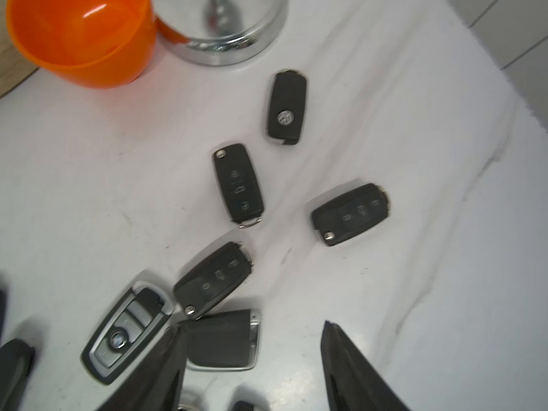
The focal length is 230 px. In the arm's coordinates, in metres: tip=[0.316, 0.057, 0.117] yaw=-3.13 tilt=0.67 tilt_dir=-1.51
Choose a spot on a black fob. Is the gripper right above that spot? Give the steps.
Black fob: at (213, 281)
Going straight down, the gripper lands at: (260, 295)
Error right in the image ≈ -0.038 m
Error up in the image ≈ 0.012 m
Image right, in the arm's axes = (cos(yaw), sin(yaw)) = (cos(-3.13), sin(-3.13)) = (-1.000, -0.012)
Image up, in the arm's axes = (-sin(yaw), cos(yaw)) = (0.012, -1.000)
Move = error right * image right + error up * image up = -0.038 * (-1.000, -0.012) + 0.012 * (0.012, -1.000) = (0.038, -0.012) m
Goal = tip + move = (0.316, 0.057) + (0.038, -0.012) = (0.354, 0.045) m
Length of the move = sqrt(0.038^2 + (-0.012)^2) = 0.040 m
Lined up (within 0.02 m)? 0.040 >= 0.02, so no
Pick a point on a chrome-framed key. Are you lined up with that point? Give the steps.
Chrome-framed key: at (127, 331)
Going straight down, the gripper lands at: (260, 295)
Error right in the image ≈ -0.103 m
Error up in the image ≈ -0.024 m
Image right, in the arm's axes = (cos(yaw), sin(yaw)) = (cos(-3.13), sin(-3.13)) = (-1.000, -0.012)
Image up, in the arm's axes = (-sin(yaw), cos(yaw)) = (0.012, -1.000)
Move = error right * image right + error up * image up = -0.103 * (-1.000, -0.012) + (-0.024) * (0.012, -1.000) = (0.103, 0.025) m
Goal = tip + move = (0.316, 0.057) + (0.103, 0.025) = (0.419, 0.082) m
Length of the move = sqrt(0.103^2 + 0.025^2) = 0.106 m
Lined up (within 0.02 m)? 0.106 >= 0.02, so no
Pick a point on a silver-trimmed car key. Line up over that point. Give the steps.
Silver-trimmed car key: at (220, 341)
Going straight down, the gripper lands at: (260, 295)
Error right in the image ≈ -0.031 m
Error up in the image ≈ -0.031 m
Image right, in the arm's axes = (cos(yaw), sin(yaw)) = (cos(-3.13), sin(-3.13)) = (-1.000, -0.012)
Image up, in the arm's axes = (-sin(yaw), cos(yaw)) = (0.012, -1.000)
Move = error right * image right + error up * image up = -0.031 * (-1.000, -0.012) + (-0.031) * (0.012, -1.000) = (0.031, 0.031) m
Goal = tip + move = (0.316, 0.057) + (0.031, 0.031) = (0.347, 0.088) m
Length of the move = sqrt(0.031^2 + 0.031^2) = 0.044 m
Lined up before moving (within 0.02 m)? 0.044 >= 0.02, so no
